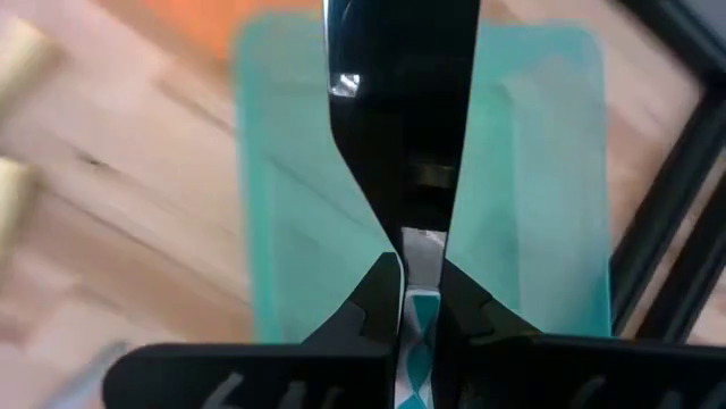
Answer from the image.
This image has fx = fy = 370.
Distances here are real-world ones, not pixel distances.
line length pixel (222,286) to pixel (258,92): 11.3 cm
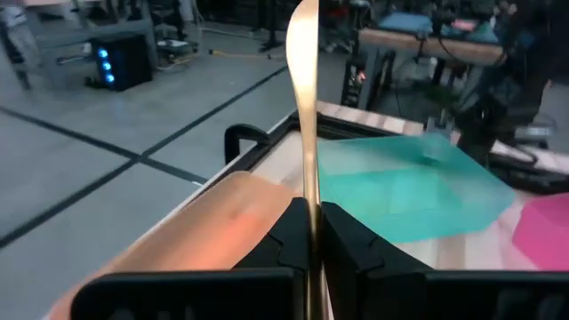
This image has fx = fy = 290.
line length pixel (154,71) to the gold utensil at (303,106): 385.4 cm
